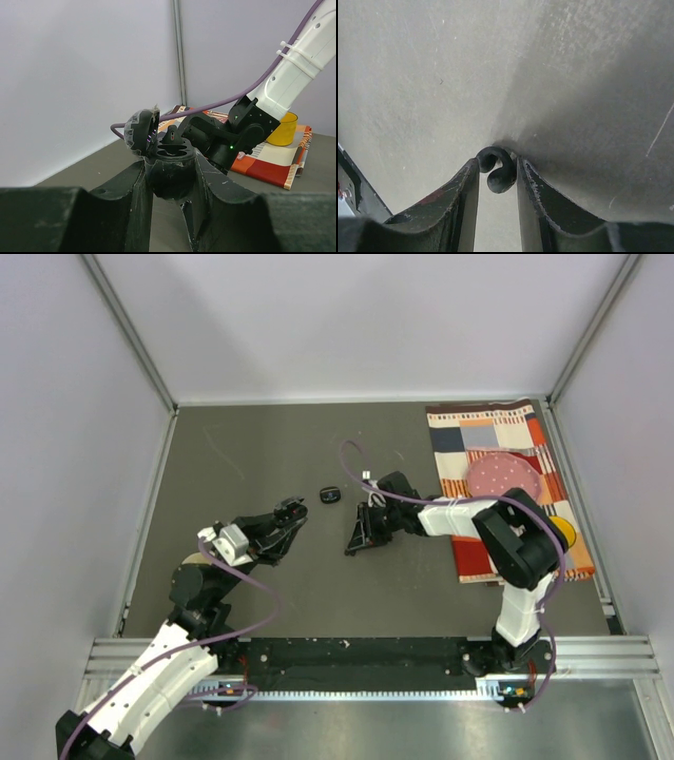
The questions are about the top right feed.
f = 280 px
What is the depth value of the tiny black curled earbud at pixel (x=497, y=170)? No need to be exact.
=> 155 mm.
